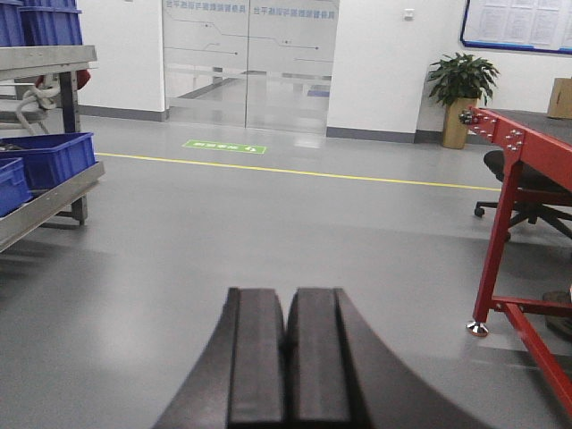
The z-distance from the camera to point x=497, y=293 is 195.7 cm.
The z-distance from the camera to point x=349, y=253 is 222.6 cm.
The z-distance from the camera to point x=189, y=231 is 234.3 cm.
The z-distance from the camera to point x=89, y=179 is 205.4 cm.
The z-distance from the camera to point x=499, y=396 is 138.8 cm.
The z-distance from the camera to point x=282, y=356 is 9.0 cm.
